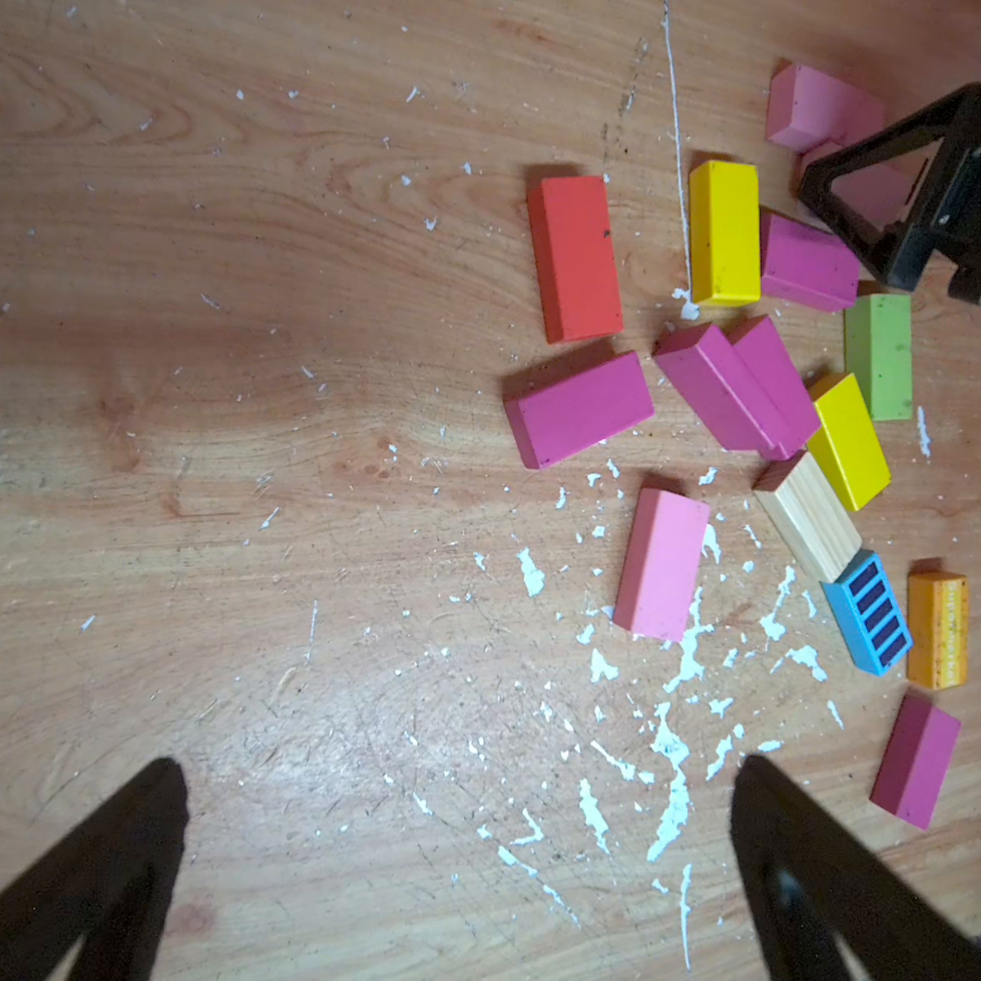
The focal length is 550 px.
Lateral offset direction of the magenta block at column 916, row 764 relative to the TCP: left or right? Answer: Right
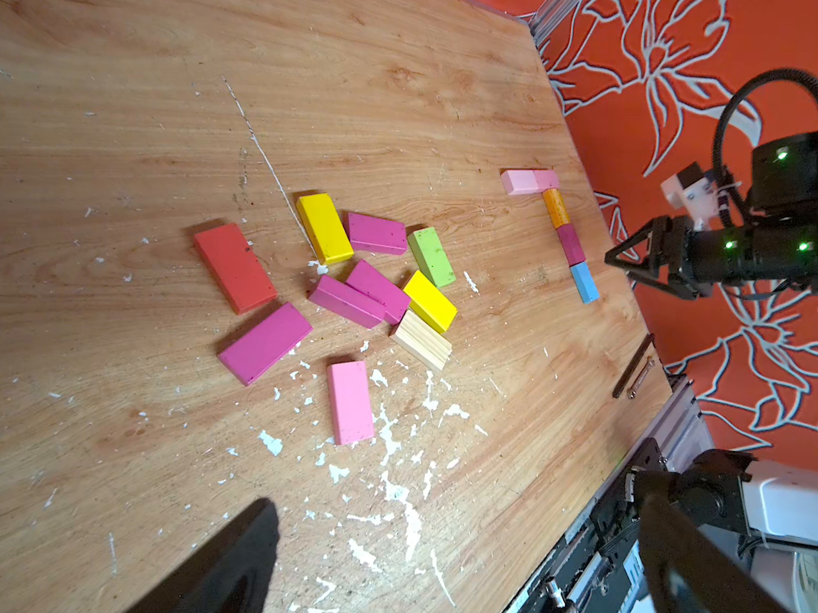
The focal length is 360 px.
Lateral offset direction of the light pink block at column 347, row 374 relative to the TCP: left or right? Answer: Left
